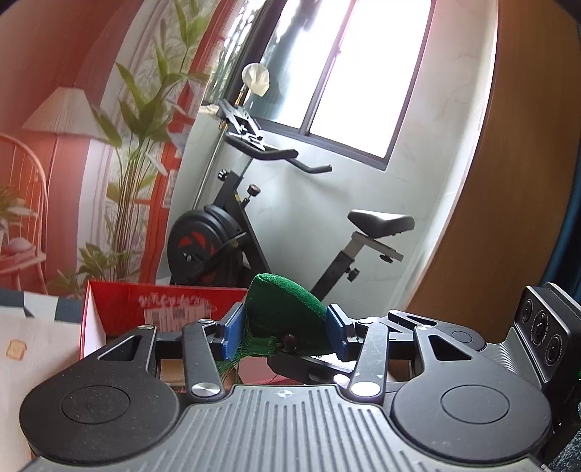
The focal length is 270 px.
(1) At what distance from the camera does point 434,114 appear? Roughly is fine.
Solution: 101 centimetres.
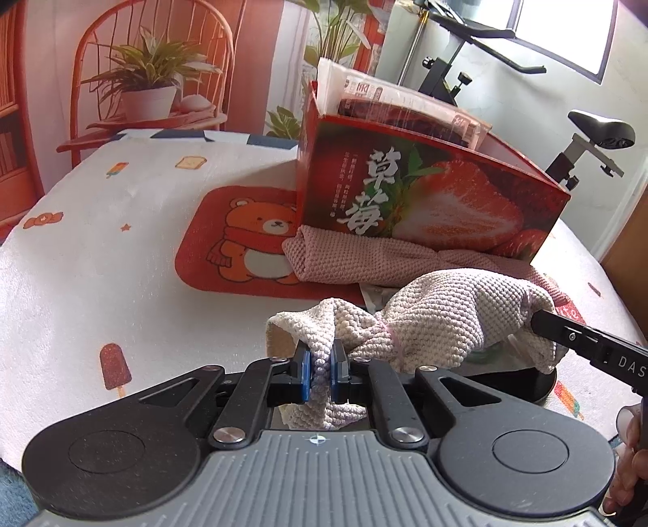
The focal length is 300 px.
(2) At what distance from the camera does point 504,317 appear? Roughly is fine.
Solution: 17 centimetres.
